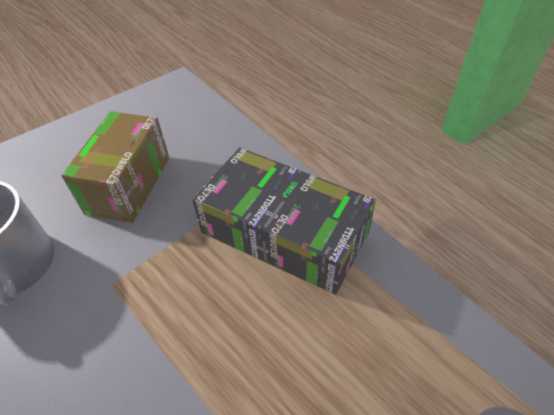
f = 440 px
The surface at (165, 362) is it farther from camera than the box at (118, 167)? Yes or no?
No
depth of the mug at (3, 252)
I need it in cm.
~43.4 centimetres
Distance of the surface at (106, 150) from the lens (cm)?
~51.1 centimetres
